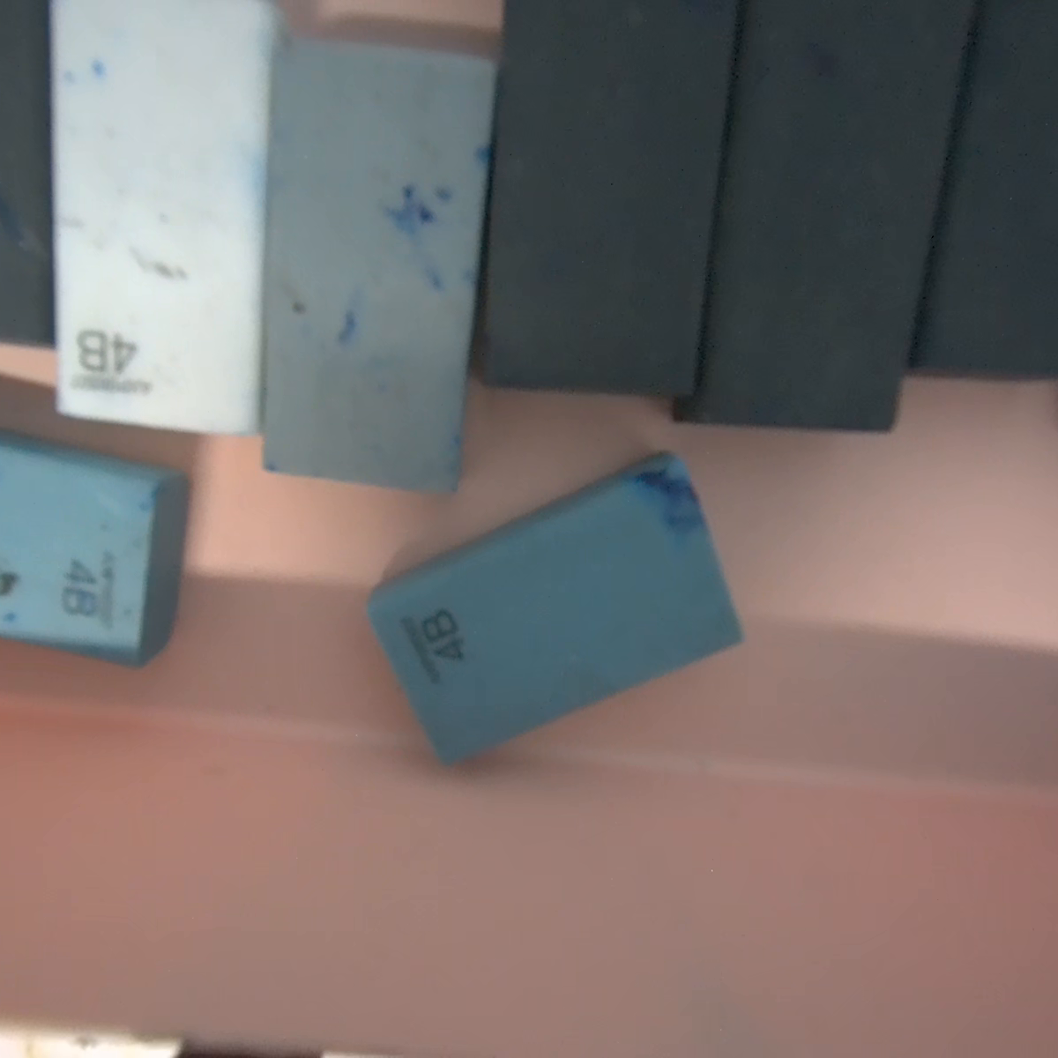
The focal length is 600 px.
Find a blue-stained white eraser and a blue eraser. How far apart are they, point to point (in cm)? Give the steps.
Blue-stained white eraser: at (382, 115), depth ~ 6.4 cm
Blue eraser: at (576, 604), depth ~ 7.6 cm
Gap in the image plane ~ 5.6 cm
Depth gap = 7.6 - 6.4 = 1.2 cm
Straight-line distance = sqrt(gap in the image plane**2 + depth gap**2) = sqrt(5.6**2 + 1.2**2) = 5.7 cm
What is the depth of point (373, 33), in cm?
7.3
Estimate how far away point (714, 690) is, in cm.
9.0
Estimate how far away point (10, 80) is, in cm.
6.5
